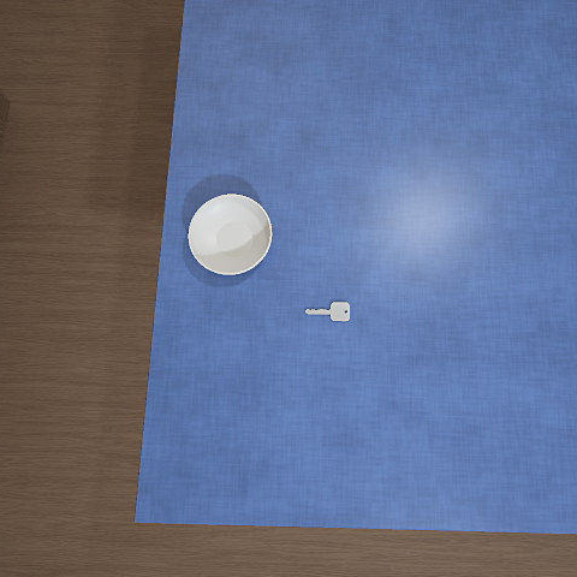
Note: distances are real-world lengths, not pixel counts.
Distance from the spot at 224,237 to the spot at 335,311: 185mm
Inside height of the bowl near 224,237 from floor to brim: 25mm
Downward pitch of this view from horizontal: 80 deg
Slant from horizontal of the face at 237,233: 0 deg
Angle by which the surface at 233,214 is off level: 27 deg
